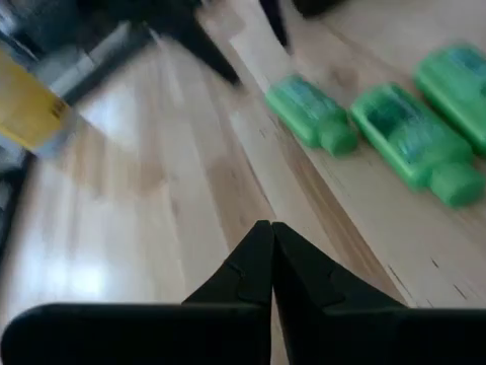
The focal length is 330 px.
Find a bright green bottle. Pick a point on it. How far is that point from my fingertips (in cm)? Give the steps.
Where the fingertips would meet: at (270, 243), depth ≈ 11.0 cm
Bright green bottle: at (315, 118), depth ≈ 24.0 cm
Forward = object depth - fingertip depth = 24.0 - 11.0 = 13.0 cm
Right of the fingertips ≈ 4.5 cm
Down from the fingertips ≈ -6.9 cm
Distance = √(forward² + right² + down²) = √(13.0² + 4.5² + (-6.9)²) = 15.4 cm
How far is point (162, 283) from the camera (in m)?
0.267
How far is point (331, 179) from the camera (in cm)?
23.4
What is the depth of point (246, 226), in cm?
25.3
